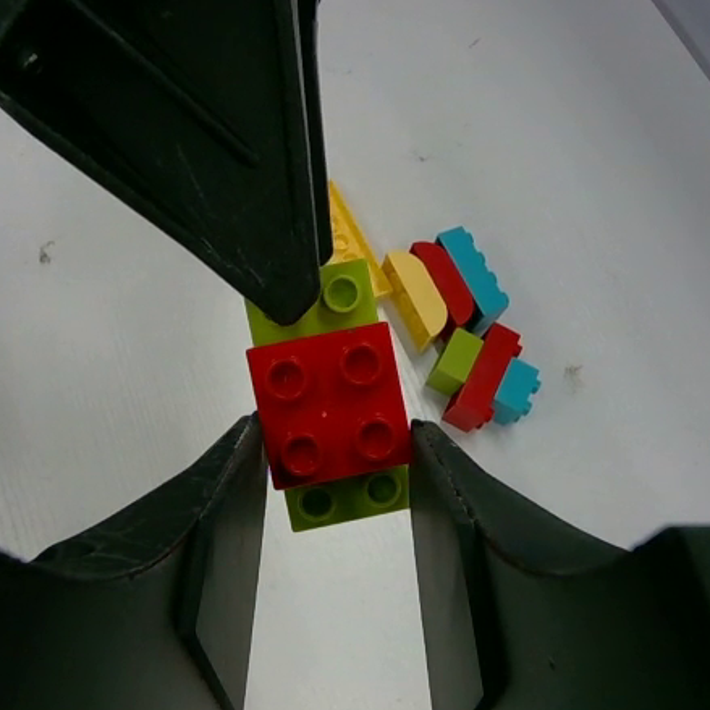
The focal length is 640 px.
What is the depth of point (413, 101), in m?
0.495
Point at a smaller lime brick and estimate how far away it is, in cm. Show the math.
Position in the image: (452, 369)
Opposite edges: (441, 392), (469, 334)
Size in the image = sqrt((469 - 441)**2 + (392 - 334)**2) = 64 px
Physical size ~ 4.0 cm
Distance from the camera = focal length * physical size / size in the image = 640 * 4.0 / 64 = 40.0 cm
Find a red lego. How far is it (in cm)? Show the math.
Position in the image: (330, 401)
Opposite edges: (316, 335), (345, 477)
Size in the image = sqrt((345 - 316)**2 + (477 - 335)**2) = 145 px
Physical size ~ 3.1 cm
Distance from the camera = focal length * physical size / size in the image = 640 * 3.1 / 145 = 13.7 cm
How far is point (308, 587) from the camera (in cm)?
35.5
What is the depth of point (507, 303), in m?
0.405
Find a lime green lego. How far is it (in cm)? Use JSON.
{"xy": [345, 306], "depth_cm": 15.2}
